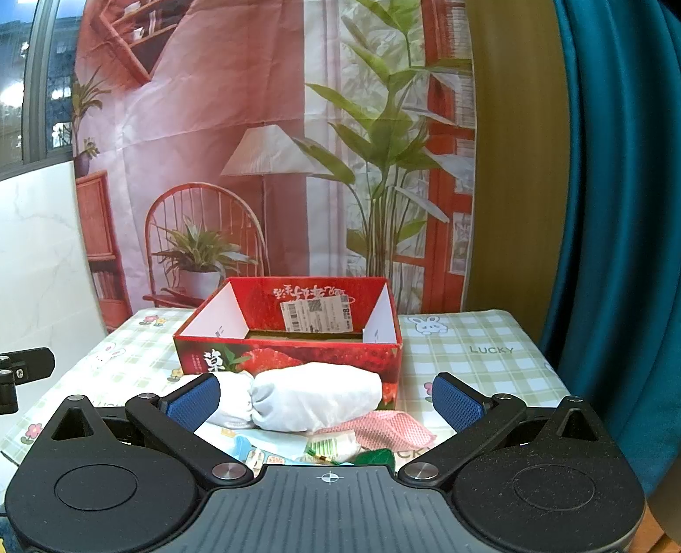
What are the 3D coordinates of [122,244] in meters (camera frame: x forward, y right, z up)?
(0.916, -0.723, 0.119)

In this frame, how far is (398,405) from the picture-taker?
46.4cm

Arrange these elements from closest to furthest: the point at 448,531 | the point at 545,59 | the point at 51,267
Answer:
the point at 448,531, the point at 545,59, the point at 51,267

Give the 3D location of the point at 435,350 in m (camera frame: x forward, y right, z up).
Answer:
(0.604, 0.184, -0.141)

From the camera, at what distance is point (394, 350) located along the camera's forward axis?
0.391m

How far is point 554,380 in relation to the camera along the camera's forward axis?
1.556ft

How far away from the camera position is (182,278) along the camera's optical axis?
0.922 meters

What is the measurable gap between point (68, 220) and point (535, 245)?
1584 mm

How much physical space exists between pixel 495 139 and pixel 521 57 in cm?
24.6

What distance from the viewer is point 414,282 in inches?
31.94

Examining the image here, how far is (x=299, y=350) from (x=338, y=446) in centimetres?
12.9

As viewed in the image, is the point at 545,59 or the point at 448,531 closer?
the point at 448,531

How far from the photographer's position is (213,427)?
35.9 centimetres

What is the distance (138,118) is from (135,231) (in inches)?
14.26

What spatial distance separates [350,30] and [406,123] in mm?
277

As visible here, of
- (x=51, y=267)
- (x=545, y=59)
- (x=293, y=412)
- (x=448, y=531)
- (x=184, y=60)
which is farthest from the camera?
(x=51, y=267)

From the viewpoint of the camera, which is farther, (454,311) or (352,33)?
(454,311)

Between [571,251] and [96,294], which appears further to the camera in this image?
[96,294]

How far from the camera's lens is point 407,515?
0.043 m

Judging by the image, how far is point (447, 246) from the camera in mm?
769

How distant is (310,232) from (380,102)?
365 mm

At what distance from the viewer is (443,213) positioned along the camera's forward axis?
74.3cm

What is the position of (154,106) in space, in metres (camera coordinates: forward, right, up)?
(0.743, -0.527, 0.508)
